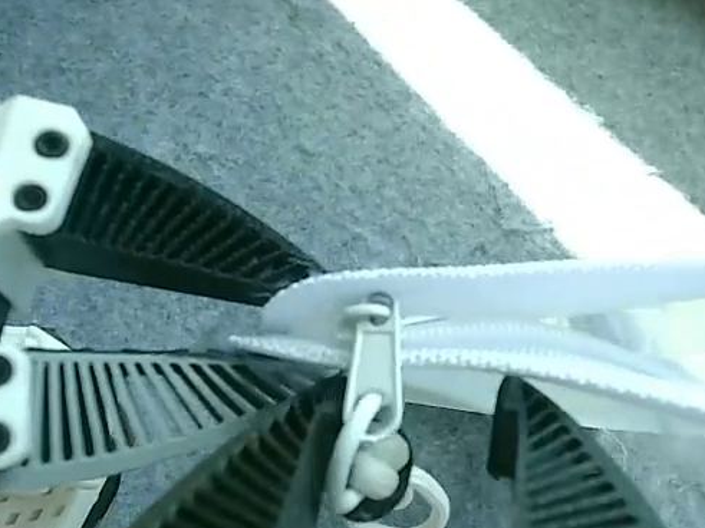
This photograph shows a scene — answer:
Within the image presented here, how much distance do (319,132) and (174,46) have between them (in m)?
0.106

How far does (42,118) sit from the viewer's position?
131 mm

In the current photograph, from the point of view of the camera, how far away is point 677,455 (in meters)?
0.291

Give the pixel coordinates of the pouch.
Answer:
(610,319)

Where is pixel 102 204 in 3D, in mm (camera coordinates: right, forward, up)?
(-51, 136, 12)

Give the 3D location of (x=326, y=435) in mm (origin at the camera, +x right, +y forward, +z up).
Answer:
(-5, 116, -31)

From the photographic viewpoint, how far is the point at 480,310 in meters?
0.147

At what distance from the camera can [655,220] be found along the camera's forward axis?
0.342 m

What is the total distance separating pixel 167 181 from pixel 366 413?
2.56 inches

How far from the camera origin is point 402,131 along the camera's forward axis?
0.368 metres

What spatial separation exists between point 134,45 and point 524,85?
23.2 cm

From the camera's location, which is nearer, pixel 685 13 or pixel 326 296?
pixel 326 296

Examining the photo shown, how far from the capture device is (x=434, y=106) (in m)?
0.375

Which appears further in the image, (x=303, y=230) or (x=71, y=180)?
(x=303, y=230)

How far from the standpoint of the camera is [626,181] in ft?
1.156

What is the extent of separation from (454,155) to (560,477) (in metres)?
0.282

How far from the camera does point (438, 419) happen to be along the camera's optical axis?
0.300m
